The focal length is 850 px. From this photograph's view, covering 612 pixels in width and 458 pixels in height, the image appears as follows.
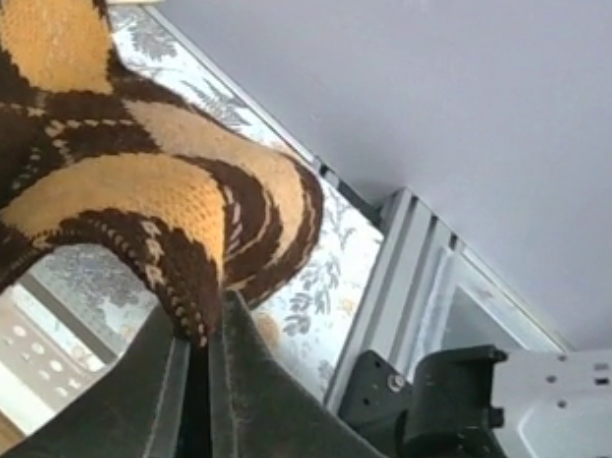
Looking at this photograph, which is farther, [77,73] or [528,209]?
[528,209]

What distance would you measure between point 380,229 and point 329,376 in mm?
204

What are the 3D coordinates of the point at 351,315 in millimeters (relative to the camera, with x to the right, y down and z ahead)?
(37, 74, 745)

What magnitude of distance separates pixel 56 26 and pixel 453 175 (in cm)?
73.1

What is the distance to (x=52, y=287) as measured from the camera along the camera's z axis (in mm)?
536

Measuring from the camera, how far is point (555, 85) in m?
0.772

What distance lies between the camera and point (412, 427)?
0.576 m

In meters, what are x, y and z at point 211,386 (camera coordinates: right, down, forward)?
(-0.011, 0.018, 0.099)

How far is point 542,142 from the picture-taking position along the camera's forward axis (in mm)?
813

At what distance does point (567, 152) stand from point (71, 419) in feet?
2.553

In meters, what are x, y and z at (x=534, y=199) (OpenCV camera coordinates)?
(0.221, -0.030, 0.857)

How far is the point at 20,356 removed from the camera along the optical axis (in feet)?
1.634

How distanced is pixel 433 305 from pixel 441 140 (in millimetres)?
160

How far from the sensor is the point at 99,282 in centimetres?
58.4

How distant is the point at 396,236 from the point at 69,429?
76.3cm

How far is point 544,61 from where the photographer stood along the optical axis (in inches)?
29.92

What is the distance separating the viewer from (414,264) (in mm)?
837

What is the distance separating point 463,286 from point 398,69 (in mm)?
232

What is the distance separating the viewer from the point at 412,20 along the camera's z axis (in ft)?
2.510

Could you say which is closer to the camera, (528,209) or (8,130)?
(8,130)
